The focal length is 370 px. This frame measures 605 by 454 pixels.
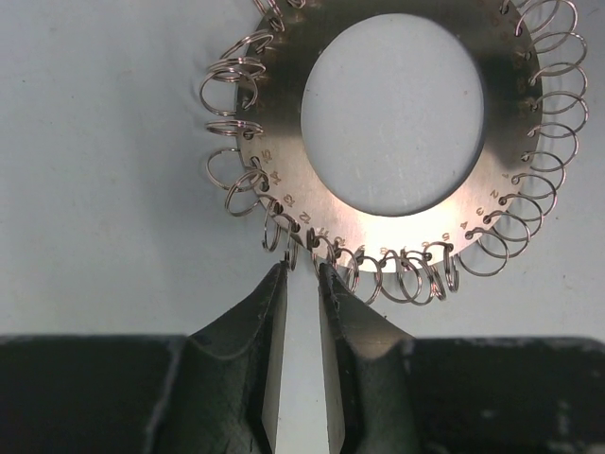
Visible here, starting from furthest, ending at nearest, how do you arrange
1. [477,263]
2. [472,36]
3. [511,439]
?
[477,263]
[472,36]
[511,439]

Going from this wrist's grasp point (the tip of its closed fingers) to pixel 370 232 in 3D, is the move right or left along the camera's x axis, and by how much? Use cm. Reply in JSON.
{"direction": "right", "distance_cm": 3.2}

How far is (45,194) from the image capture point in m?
0.149

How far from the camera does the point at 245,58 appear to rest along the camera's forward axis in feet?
0.489

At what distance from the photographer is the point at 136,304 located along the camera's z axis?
0.164m

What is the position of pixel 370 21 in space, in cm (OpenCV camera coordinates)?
(2.7, -8.7, 15.4)

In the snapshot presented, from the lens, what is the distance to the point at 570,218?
0.188 meters

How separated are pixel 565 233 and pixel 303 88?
152mm

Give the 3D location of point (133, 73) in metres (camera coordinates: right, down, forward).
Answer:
(-0.068, -0.062, 0.145)

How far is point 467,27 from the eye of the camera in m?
0.160

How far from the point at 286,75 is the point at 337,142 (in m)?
0.035

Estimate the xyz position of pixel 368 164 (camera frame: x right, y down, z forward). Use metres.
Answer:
(0.028, -0.030, 0.166)

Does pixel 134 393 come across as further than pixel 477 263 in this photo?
No

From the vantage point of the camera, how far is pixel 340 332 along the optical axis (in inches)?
3.31

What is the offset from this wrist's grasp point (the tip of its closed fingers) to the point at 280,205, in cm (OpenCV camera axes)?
(-0.9, -2.8, 1.4)

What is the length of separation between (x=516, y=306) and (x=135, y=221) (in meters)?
0.194

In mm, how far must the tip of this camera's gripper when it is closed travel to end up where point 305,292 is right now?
29

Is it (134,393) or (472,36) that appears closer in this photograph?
(134,393)

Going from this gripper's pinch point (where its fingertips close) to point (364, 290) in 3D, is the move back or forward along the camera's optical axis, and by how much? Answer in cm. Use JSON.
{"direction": "forward", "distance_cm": 3.0}

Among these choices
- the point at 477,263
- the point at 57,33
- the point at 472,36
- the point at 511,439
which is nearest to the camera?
the point at 511,439

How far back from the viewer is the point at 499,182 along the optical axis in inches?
6.98

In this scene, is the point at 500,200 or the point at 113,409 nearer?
the point at 113,409

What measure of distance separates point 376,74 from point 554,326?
0.545ft

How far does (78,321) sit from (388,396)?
16.1 centimetres

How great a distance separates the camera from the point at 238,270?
0.552 feet

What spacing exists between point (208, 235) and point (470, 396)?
0.471 ft

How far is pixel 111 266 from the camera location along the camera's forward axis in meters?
0.159
